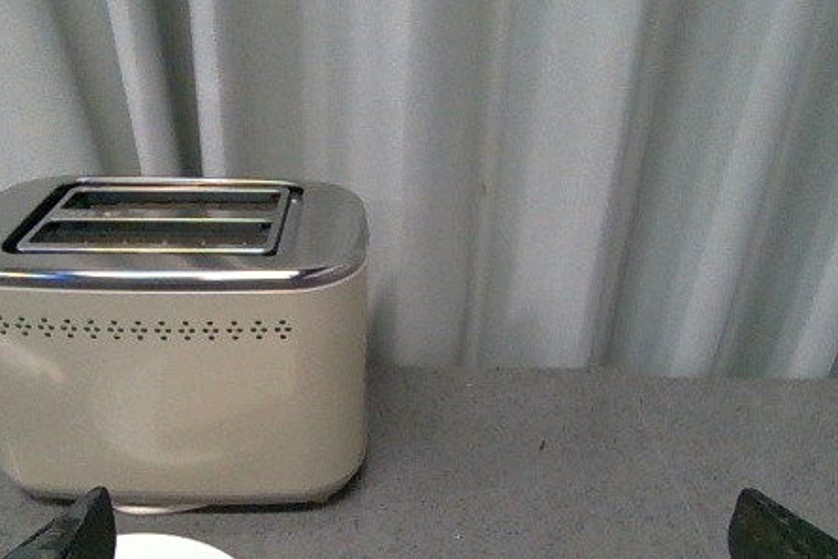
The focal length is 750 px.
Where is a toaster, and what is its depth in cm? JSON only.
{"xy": [162, 330], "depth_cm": 41.9}
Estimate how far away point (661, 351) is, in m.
0.67
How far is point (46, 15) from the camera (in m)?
0.53
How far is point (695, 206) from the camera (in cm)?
60.0
